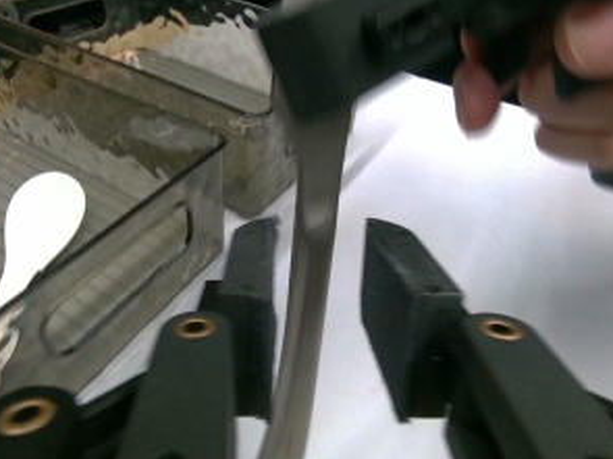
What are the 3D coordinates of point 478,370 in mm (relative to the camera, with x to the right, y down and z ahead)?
(24, 20, 65)

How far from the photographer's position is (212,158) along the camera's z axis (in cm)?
21.2

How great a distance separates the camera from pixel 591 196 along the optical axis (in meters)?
0.355

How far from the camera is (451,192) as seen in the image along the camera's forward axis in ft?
1.115

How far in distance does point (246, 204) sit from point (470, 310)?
148 mm

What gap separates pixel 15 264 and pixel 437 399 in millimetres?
227

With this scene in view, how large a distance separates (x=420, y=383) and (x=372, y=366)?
15.3 cm

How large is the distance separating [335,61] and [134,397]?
0.242 ft

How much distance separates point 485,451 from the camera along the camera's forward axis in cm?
6.5

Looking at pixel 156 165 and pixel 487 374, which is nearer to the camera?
pixel 487 374

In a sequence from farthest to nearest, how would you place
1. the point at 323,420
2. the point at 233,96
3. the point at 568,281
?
the point at 233,96, the point at 568,281, the point at 323,420

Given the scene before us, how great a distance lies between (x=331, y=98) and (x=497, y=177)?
0.979 ft

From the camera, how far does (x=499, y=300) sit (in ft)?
0.886

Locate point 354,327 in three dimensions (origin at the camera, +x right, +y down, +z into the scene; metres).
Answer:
(0.025, 0.052, 0.243)

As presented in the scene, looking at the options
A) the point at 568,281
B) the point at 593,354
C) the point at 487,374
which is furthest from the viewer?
the point at 568,281

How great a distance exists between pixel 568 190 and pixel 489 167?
2.36 inches

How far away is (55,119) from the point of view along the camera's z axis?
29.3 centimetres

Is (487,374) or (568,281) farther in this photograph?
(568,281)

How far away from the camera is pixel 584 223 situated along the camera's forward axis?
33.1 centimetres

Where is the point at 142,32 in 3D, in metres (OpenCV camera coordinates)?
(-0.170, -0.204, 0.455)

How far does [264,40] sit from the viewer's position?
0.300 ft

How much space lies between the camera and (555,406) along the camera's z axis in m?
0.056

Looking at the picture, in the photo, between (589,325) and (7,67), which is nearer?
(589,325)
